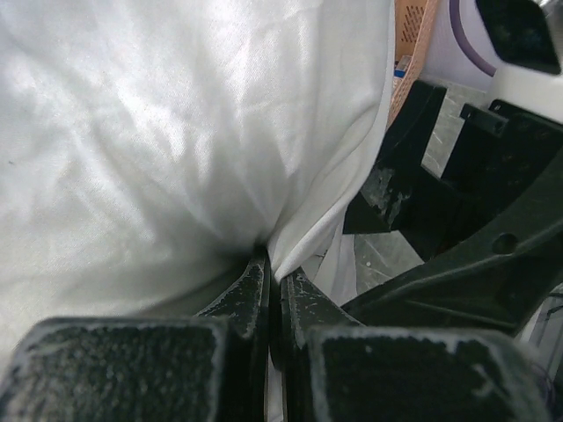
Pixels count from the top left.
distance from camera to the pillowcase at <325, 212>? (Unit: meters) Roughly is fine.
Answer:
0.13 meters, roughly.
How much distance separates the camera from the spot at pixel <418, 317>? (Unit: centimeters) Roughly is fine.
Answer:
It's 15 centimeters away.
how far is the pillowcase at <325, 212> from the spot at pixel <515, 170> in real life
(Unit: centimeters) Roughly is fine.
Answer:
That's roughly 10 centimeters.
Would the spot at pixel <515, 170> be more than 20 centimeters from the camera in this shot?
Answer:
no
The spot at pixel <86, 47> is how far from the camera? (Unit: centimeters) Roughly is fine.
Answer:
The spot at pixel <86, 47> sits about 13 centimeters away.
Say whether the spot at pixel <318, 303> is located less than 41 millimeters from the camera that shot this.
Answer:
no
